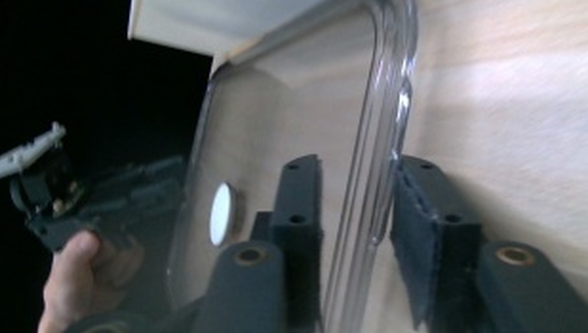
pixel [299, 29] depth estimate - 20.5 cm
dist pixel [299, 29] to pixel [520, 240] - 16.1 cm
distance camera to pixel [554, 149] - 7.5 cm
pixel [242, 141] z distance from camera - 27.4 cm
